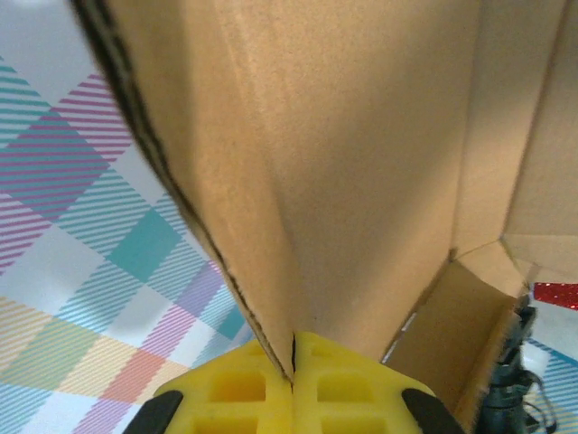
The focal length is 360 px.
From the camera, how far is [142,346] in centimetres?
57.4

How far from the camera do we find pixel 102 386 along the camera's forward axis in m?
0.535

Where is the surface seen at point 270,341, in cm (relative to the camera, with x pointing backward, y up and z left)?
(-7.0, -2.4, 0.3)

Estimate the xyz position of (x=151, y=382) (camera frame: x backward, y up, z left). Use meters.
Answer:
(-0.629, -0.292, 0.239)

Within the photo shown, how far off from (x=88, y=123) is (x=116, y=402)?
0.456 m

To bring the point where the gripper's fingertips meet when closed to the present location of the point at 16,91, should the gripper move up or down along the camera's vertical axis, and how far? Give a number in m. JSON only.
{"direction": "up", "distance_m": 0.146}

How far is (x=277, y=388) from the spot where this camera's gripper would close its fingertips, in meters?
0.028

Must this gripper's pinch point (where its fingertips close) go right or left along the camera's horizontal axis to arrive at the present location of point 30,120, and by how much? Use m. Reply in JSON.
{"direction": "left", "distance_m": 0.237}

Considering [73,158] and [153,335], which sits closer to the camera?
[73,158]

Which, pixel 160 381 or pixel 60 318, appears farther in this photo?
pixel 160 381

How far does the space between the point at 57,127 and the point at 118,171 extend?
0.274ft

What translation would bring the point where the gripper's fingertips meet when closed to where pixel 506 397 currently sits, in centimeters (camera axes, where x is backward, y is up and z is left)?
(-22.8, -12.8, -20.1)

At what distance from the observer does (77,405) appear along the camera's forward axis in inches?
20.07

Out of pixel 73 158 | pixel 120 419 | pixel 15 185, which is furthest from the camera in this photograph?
pixel 120 419

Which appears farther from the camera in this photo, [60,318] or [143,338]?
[143,338]

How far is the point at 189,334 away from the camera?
66.5 centimetres

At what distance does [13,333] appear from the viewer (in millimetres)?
392

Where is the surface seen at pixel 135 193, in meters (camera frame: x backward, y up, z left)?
(-0.449, 0.032, 0.189)

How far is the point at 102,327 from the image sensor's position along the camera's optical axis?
49.2cm

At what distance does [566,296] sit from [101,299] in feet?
2.018

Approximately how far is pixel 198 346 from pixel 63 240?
393 millimetres

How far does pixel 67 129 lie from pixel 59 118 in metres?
0.013

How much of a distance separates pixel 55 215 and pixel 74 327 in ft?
0.542

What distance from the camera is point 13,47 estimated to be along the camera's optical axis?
0.296 meters

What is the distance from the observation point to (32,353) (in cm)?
42.0

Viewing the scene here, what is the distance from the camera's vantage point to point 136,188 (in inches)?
17.61

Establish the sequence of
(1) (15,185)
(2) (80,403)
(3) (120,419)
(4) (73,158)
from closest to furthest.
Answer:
(1) (15,185), (4) (73,158), (2) (80,403), (3) (120,419)
